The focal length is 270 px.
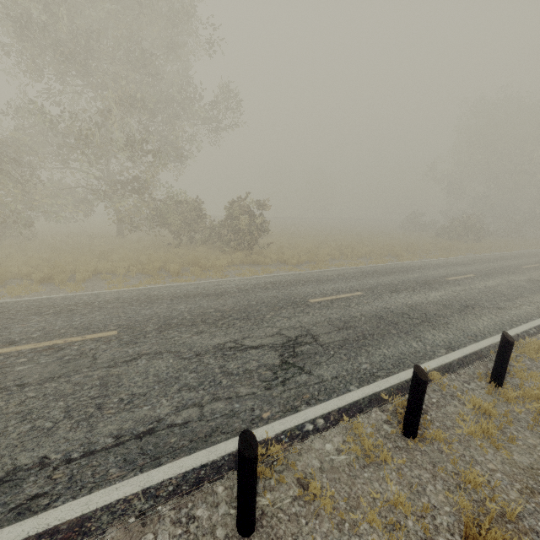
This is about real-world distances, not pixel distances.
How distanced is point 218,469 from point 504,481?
11.3 feet

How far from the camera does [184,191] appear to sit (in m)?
16.1

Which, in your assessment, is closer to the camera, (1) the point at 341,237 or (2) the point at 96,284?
(2) the point at 96,284

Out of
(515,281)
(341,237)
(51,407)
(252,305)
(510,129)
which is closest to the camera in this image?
(51,407)

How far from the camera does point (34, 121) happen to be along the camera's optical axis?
1430cm

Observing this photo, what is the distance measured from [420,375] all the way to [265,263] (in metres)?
11.1

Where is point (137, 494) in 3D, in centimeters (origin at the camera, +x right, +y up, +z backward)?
(-139, -235, -283)

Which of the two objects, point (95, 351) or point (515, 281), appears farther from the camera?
point (515, 281)

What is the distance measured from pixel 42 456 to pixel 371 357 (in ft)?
17.3

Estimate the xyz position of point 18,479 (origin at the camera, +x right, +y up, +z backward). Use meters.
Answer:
(-2.67, -2.22, -2.86)

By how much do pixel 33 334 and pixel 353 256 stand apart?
15.8 metres

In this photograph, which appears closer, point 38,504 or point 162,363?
point 38,504

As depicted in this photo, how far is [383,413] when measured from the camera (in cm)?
424

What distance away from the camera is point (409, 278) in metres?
11.6

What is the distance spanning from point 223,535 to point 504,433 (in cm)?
417

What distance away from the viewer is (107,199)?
16.5 meters

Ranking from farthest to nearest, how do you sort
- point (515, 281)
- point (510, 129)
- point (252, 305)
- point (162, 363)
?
point (510, 129)
point (515, 281)
point (252, 305)
point (162, 363)

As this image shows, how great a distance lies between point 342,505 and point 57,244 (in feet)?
63.9

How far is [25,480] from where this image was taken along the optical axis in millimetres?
2859

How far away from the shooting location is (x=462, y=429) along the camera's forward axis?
4.03 meters

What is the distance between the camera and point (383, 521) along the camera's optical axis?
2.77 meters

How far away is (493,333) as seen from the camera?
6.91m
